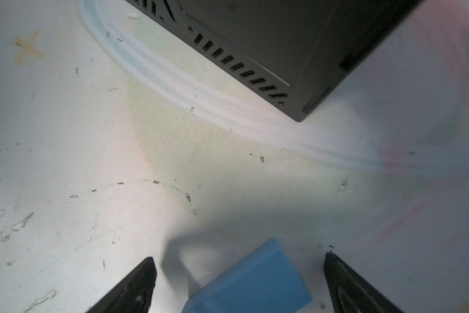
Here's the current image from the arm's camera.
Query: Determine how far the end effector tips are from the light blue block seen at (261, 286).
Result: around 1.4cm
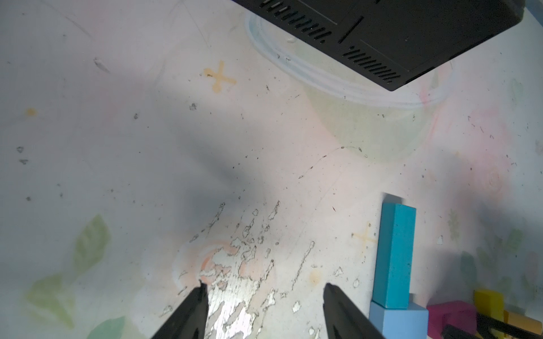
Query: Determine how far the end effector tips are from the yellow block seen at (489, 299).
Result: around 29.2cm
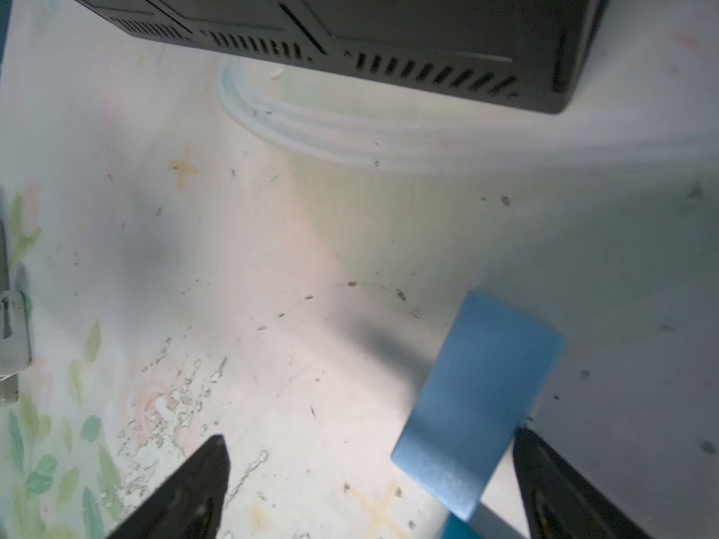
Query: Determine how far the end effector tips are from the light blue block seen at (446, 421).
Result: around 2.5cm
